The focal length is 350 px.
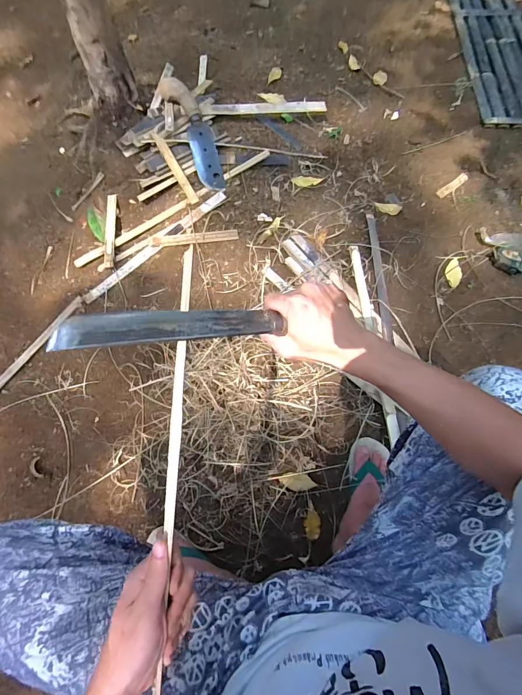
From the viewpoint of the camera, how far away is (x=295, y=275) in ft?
3.21

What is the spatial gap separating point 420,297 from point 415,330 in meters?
0.10

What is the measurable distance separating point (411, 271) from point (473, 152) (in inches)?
22.59

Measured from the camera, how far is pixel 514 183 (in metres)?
1.14

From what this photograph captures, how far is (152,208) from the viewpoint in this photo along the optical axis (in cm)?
105.2

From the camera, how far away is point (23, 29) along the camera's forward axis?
5.402 feet

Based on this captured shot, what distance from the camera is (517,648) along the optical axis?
241 mm

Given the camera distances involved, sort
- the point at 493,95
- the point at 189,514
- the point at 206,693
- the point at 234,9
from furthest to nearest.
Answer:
1. the point at 234,9
2. the point at 493,95
3. the point at 189,514
4. the point at 206,693

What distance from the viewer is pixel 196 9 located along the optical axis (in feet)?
5.35

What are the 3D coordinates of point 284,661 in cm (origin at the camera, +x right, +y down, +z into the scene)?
(2.4, 33.5, 37.4)

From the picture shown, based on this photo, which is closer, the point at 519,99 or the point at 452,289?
the point at 452,289

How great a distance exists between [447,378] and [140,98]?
1213 millimetres

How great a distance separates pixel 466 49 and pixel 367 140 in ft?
2.44

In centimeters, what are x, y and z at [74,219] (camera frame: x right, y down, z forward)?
(-56.6, -39.0, 106.7)

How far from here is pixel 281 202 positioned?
107.5 centimetres

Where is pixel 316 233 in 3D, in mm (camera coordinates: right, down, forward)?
(166, -344, 1059)

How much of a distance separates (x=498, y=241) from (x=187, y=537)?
3.736 ft

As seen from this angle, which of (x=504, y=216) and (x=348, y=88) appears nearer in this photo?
(x=504, y=216)

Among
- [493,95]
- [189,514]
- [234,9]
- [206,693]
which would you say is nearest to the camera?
[206,693]

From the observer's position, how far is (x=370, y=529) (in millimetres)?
500

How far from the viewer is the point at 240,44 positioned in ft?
4.73

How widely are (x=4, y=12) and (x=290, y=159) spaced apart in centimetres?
179.1

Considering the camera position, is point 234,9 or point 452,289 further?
point 234,9
